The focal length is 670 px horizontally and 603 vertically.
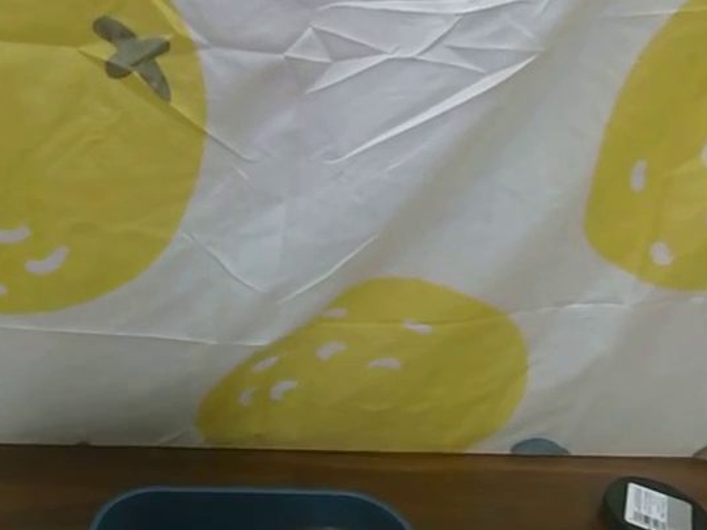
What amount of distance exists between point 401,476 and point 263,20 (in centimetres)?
47.7

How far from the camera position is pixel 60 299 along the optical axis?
1.568 ft

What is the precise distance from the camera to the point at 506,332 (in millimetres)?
620

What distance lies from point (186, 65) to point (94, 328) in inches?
9.35

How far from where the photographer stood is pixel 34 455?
60.6 centimetres

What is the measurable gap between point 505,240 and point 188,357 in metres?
0.271

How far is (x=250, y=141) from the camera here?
45.7cm

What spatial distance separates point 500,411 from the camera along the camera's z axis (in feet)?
2.245

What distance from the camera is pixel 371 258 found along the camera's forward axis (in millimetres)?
535

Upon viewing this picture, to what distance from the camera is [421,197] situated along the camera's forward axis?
0.511 meters

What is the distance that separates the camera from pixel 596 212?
0.577 metres

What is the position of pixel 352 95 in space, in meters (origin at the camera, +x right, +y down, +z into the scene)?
(-0.002, -0.122, 0.455)

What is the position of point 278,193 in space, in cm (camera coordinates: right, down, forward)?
(-5.3, -5.6, 48.0)

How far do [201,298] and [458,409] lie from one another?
0.284 metres

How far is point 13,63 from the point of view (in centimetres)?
36.9

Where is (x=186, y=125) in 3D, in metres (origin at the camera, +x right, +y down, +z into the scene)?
(-0.108, -0.101, 0.431)
